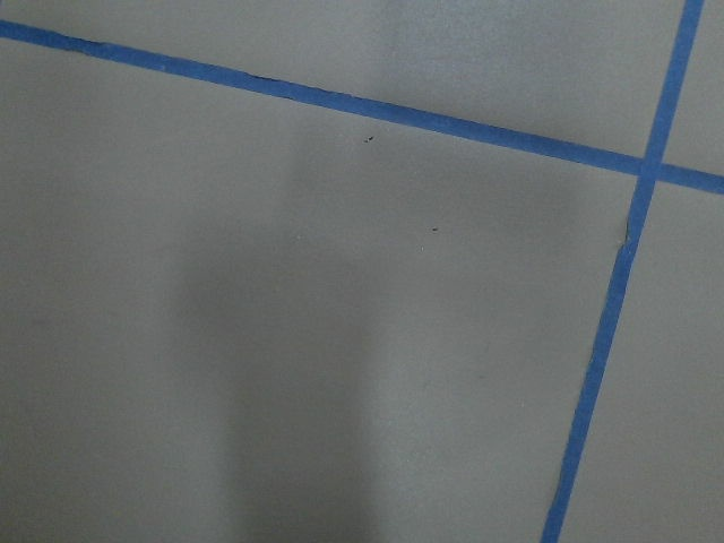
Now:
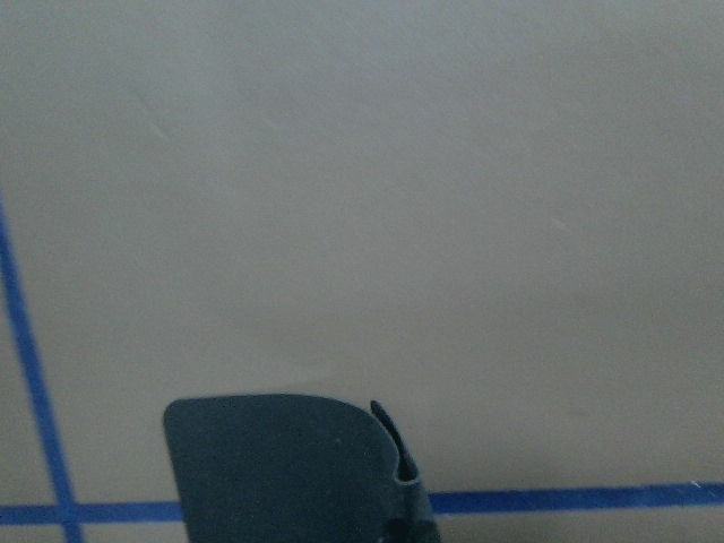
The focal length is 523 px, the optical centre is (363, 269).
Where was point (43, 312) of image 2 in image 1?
out of view
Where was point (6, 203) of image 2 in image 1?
out of view
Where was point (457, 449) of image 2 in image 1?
out of view
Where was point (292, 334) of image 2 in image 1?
out of view
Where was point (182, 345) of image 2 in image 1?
out of view
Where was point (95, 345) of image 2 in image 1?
out of view
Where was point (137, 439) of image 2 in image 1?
out of view
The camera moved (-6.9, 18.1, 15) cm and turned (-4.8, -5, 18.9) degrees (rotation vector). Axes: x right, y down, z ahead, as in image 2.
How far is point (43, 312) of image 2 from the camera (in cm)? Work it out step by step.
Same point in image 1: out of view, so can't triangulate
Estimated depth ≈ 22.8 cm
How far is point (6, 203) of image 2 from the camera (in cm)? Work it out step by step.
Same point in image 1: out of view, so can't triangulate
Estimated depth ≈ 22.1 cm
